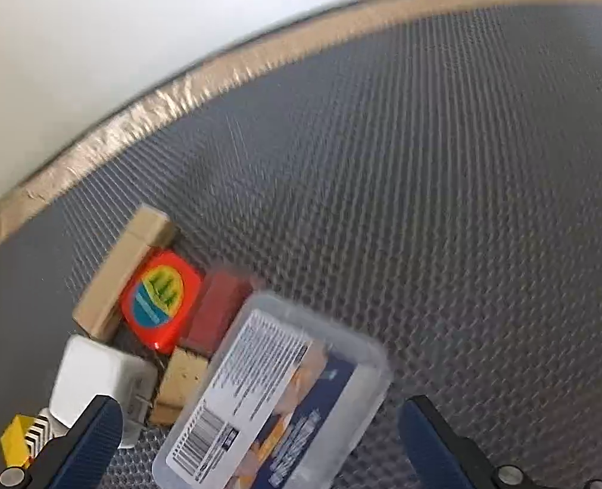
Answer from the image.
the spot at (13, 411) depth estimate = 19.1 cm
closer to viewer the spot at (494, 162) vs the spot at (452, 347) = the spot at (452, 347)
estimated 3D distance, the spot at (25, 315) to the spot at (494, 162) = 33.5 cm
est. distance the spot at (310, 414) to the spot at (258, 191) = 12.8 cm
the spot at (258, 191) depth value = 20.5 cm
